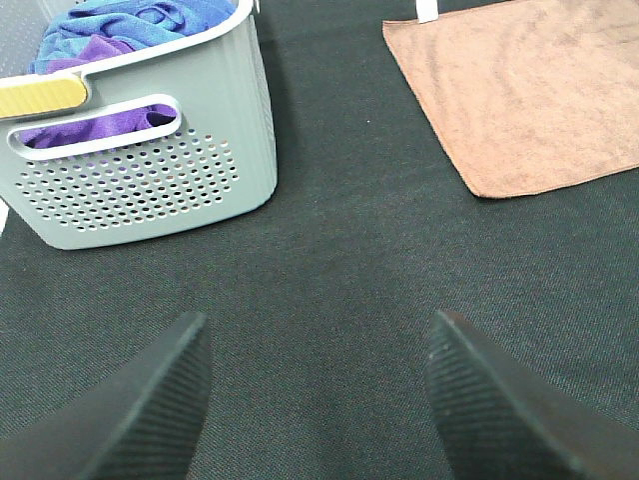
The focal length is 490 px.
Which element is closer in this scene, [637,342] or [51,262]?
[637,342]

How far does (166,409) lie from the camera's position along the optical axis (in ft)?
0.304

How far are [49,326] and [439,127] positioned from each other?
41.4cm

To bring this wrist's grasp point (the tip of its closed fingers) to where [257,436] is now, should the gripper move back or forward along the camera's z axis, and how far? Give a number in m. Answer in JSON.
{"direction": "forward", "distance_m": 0.222}

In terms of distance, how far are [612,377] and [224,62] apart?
1.145ft

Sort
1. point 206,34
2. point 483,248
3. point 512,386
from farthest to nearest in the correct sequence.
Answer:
point 483,248, point 206,34, point 512,386

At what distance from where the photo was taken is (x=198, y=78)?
351 millimetres

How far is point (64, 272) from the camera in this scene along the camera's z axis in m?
0.450

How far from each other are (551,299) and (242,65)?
11.66 inches

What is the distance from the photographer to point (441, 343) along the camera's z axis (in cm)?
11.2

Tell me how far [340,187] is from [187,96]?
18.1 cm

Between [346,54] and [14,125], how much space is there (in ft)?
1.324

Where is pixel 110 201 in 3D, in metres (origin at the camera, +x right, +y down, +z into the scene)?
(-0.174, -0.014, 0.417)

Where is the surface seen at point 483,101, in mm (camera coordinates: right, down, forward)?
(182, -128, 544)

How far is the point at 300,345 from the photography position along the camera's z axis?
38.2 centimetres

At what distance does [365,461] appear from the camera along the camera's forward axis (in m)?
0.326

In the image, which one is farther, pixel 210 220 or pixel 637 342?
pixel 210 220

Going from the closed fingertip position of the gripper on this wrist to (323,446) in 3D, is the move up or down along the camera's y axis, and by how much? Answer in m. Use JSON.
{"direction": "down", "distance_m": 0.122}

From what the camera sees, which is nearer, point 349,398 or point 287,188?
point 349,398

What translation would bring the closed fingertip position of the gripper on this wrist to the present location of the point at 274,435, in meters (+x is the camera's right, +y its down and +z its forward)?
(-0.030, 0.118, 0.221)

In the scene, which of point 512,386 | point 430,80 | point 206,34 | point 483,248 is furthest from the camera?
point 430,80

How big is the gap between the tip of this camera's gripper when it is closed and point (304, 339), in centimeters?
27.2

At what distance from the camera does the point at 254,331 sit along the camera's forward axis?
0.394 meters

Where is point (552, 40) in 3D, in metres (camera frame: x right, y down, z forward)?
(0.284, -0.214, 0.601)

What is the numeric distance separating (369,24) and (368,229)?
35.0 centimetres

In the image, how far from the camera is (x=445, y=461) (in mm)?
321

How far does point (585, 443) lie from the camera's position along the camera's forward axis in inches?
2.64
